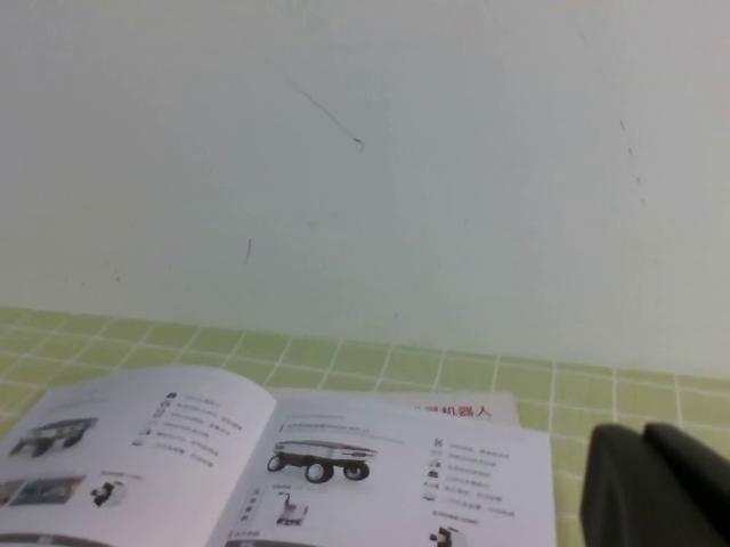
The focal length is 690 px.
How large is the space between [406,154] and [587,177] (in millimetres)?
142

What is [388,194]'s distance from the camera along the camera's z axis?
0.585 meters

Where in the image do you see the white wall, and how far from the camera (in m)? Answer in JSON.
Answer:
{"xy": [365, 171], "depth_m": 0.578}

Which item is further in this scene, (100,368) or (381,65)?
(100,368)

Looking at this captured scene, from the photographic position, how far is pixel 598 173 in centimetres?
53.1

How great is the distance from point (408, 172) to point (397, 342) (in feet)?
0.575

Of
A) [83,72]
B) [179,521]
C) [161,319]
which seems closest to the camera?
[179,521]

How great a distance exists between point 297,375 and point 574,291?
0.254 metres

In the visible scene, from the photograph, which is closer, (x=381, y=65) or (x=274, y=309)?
(x=381, y=65)

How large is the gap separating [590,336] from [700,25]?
0.874 ft

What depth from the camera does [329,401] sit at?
56.3 centimetres

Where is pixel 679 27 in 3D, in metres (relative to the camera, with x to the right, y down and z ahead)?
(0.208, -0.172, 0.460)

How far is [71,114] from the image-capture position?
1.996 feet

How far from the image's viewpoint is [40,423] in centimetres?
55.8

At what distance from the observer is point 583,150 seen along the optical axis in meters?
0.524

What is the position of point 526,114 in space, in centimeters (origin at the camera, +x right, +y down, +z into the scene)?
(12.2, -13.0, 51.8)

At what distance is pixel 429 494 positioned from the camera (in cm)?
46.6

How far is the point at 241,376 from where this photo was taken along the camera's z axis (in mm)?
572
